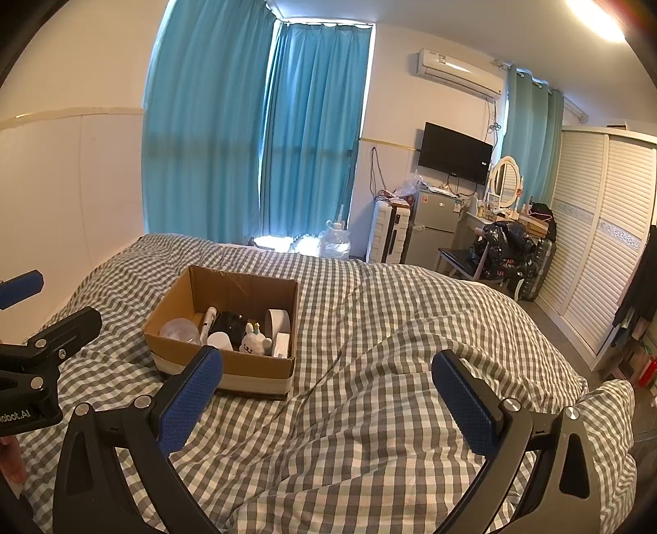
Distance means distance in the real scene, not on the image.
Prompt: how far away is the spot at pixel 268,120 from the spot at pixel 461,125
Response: roughly 1.87 m

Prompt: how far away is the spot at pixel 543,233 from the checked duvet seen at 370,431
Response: roughly 2.60 m

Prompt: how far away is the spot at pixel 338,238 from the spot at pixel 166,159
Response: roughly 1.30 m

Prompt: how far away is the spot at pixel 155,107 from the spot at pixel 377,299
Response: roughly 1.25 m

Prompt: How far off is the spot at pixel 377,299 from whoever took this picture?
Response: roughly 0.54 m

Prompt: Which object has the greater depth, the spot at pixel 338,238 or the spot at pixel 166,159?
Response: the spot at pixel 338,238

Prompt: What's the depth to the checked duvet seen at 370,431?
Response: roughly 0.23 m

